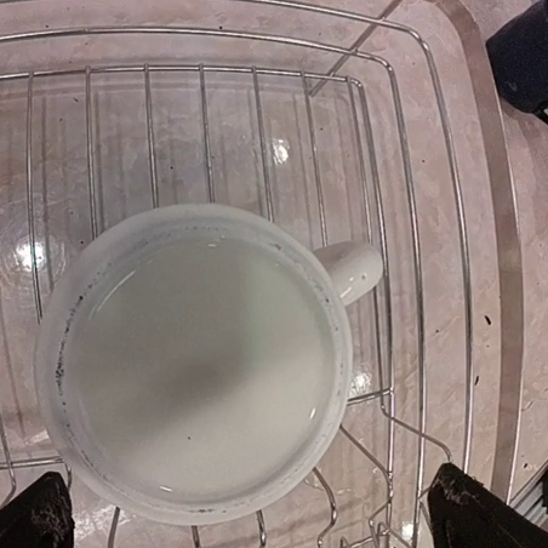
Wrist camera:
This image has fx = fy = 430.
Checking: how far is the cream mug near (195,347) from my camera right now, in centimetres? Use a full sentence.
Looking through the camera, the cream mug near (195,347) is about 12.2cm away.
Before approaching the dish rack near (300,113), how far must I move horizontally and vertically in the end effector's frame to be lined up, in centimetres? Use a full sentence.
To center the dish rack near (300,113) on the tool axis, the gripper moves 3.5cm to the right and 7.2cm up.
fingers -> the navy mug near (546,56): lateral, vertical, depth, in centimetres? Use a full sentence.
The move that takes the tool tip to the navy mug near (546,56), in its own frame, is 23.9cm to the right, 14.1cm up and 23.6cm forward.
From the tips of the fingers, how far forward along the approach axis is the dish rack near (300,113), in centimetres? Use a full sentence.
Along the gripper's pointing direction, the dish rack near (300,113) lies ahead of the fingertips by 21.2cm.
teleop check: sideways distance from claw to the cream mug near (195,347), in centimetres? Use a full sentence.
Laterally, the cream mug near (195,347) lies away from the gripper tips by 1.5cm to the left.
